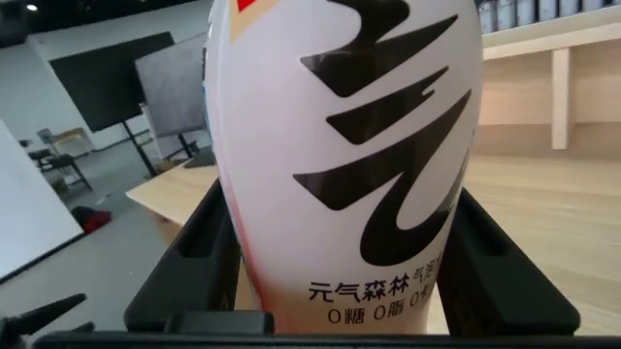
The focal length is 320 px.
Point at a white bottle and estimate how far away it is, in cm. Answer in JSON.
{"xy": [343, 77], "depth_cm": 5.4}
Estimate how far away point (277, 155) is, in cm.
6.1
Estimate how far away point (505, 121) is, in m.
0.642
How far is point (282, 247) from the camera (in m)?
0.071
